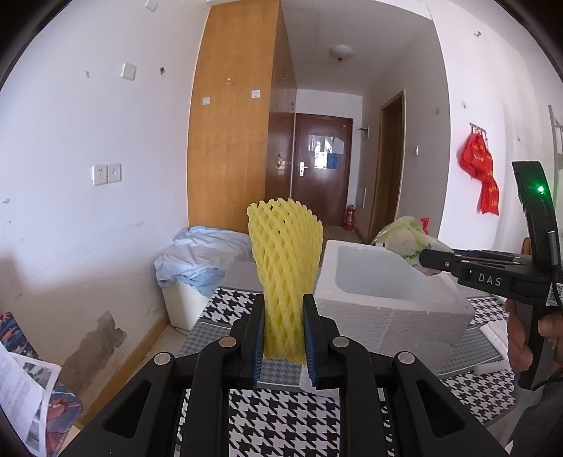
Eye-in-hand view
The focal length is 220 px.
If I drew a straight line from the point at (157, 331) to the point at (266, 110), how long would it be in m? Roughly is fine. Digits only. 1.6
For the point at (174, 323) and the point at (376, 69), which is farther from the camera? point at (376, 69)
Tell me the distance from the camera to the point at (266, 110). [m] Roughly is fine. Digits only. 1.2
